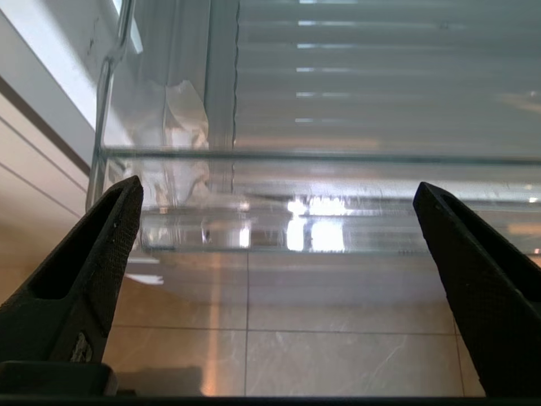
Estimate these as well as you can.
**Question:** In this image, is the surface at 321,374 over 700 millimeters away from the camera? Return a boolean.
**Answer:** True

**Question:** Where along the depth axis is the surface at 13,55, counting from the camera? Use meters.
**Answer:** 0.153 meters

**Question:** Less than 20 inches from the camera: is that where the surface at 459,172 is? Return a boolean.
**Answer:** True

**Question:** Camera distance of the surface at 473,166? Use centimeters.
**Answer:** 28.7 centimeters

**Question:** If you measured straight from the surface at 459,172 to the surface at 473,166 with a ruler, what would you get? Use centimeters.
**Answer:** 1.1 centimeters

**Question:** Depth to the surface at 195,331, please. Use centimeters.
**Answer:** 99.4 centimeters

